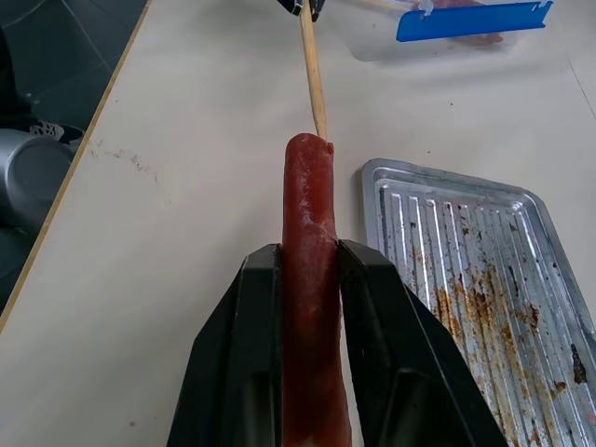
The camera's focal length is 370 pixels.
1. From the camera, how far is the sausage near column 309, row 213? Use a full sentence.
The distance from the camera to the sausage near column 309, row 213 is 9.8 cm.
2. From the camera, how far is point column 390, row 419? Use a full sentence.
The distance from the camera to point column 390, row 419 is 6.2 cm.
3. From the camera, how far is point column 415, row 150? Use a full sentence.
The distance from the camera to point column 415, row 150 is 26.6 cm.
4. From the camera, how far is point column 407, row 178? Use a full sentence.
The distance from the camera to point column 407, row 178 is 24.2 cm.
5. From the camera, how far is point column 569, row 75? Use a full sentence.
The distance from the camera to point column 569, row 75 is 34.6 cm.
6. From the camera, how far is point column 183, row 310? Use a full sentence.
The distance from the camera to point column 183, row 310 is 18.4 cm.
